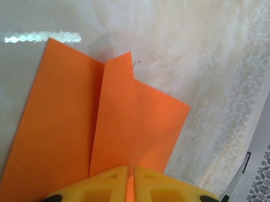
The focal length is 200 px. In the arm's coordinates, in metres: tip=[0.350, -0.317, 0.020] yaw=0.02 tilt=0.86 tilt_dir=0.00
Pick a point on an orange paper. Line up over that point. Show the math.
Orange paper: pixel (97, 132)
Spot straight below the gripper: (125, 171)
Gap right in the picture ≈ -0.014 m
Gap up in the picture ≈ 0.031 m
Picture right, in the arm's axes = (cos(yaw), sin(yaw)) = (cos(0.02), sin(0.02)) = (1.000, 0.020)
Picture up, in the arm's axes = (-sin(yaw), cos(yaw)) = (-0.020, 1.000)
Move = gap right * picture right + gap up * picture up = -0.014 * (1.000, 0.020) + 0.031 * (-0.020, 1.000) = (-0.015, 0.031) m
Target = tip + move = (0.350, -0.317) + (-0.015, 0.031) = (0.335, -0.286) m
Distance to move = sqrt((-0.015)^2 + 0.031^2) = 0.034 m
Lined up to begin with (within 0.02 m)? 0.034 >= 0.02, so no
